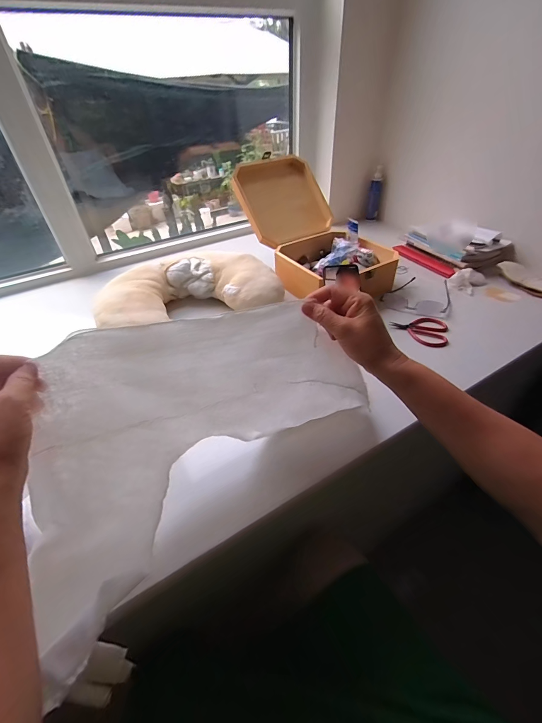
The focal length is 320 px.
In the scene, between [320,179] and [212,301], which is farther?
[320,179]

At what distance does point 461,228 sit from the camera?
34.61 inches

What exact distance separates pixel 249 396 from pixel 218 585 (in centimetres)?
35.6

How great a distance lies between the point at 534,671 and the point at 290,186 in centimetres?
110.8

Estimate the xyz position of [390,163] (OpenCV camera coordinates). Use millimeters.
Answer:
(412, -682, 1086)

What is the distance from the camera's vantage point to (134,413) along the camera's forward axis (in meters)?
0.370

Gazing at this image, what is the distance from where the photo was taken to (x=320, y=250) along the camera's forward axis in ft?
2.858

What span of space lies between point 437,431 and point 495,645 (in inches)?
14.81

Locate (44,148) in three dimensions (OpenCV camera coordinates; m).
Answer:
(-0.538, -0.507, 0.750)

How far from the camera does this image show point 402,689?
440 millimetres

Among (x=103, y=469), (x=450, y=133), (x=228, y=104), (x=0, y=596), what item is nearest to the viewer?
(x=0, y=596)

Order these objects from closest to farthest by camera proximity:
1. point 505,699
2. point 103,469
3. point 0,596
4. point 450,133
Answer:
point 0,596 < point 103,469 < point 505,699 < point 450,133

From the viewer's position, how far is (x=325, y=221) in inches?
36.97

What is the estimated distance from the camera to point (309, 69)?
97.6 cm

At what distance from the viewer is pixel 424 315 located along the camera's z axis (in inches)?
27.97

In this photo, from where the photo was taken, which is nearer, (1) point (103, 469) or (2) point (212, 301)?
(1) point (103, 469)

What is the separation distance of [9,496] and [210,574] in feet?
1.310

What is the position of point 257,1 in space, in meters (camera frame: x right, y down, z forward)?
(-0.041, -1.067, 0.933)

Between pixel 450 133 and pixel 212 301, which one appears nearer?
pixel 212 301

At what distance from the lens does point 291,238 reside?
959 mm

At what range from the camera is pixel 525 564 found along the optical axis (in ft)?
1.502

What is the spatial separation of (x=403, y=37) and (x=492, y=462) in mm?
1201

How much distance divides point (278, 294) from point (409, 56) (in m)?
0.868
